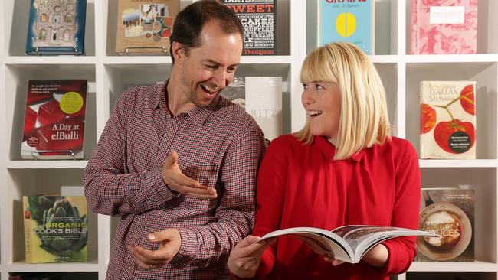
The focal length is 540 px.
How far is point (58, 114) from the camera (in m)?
2.295
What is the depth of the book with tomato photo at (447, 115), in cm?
223.2
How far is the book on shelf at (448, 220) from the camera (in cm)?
224.4
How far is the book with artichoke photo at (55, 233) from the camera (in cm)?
226.4
